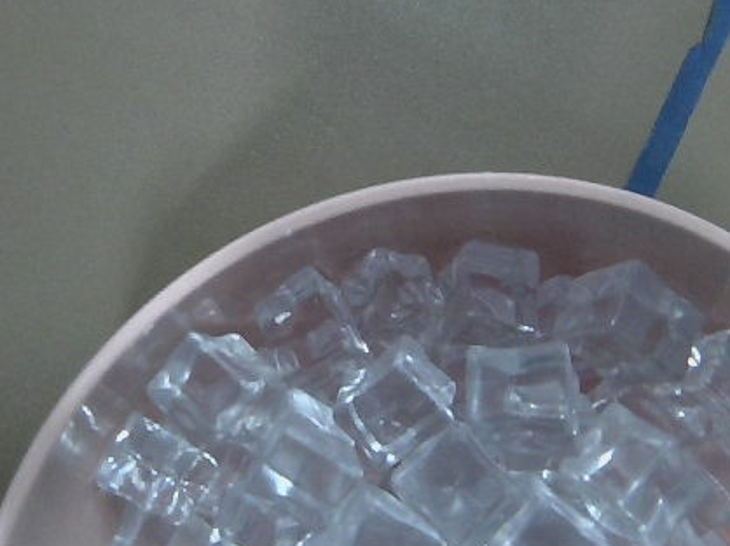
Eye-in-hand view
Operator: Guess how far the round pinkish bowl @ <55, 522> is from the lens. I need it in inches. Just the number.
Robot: 7.0
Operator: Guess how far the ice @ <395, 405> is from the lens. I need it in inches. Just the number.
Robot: 8.0
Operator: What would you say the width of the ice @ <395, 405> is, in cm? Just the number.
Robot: 2.7
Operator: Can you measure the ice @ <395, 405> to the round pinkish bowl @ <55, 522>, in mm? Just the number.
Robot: 84
